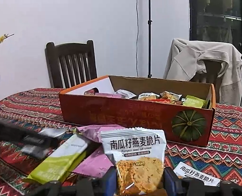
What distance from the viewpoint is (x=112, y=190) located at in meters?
0.10

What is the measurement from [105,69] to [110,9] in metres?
0.52

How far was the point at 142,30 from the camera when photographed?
168.1cm

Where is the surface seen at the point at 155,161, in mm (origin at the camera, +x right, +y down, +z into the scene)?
(26, 47, 124)

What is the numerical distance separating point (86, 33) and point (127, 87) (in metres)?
0.79

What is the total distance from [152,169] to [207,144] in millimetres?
196

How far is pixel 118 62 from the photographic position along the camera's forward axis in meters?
1.54

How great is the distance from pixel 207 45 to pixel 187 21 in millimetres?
746

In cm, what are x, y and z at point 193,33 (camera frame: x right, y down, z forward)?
(74.0, -71.9, 167.7)

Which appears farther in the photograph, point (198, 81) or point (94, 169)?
point (198, 81)

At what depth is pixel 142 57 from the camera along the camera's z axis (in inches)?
69.27

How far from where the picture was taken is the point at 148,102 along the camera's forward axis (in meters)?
0.29

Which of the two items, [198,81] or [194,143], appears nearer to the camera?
[194,143]

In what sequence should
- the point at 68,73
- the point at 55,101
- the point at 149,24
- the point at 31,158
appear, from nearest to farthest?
the point at 31,158, the point at 55,101, the point at 68,73, the point at 149,24

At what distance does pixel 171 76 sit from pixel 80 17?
737mm

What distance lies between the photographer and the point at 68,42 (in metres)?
1.03

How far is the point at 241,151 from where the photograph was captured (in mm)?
243

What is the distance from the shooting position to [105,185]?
3.58 inches

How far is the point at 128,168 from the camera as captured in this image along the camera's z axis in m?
0.12

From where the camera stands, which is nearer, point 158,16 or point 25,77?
point 25,77

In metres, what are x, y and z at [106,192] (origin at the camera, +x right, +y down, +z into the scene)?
(-0.009, 0.051, 0.087)

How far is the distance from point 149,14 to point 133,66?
574 millimetres

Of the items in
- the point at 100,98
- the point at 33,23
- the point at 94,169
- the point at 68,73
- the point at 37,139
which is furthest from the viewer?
the point at 68,73
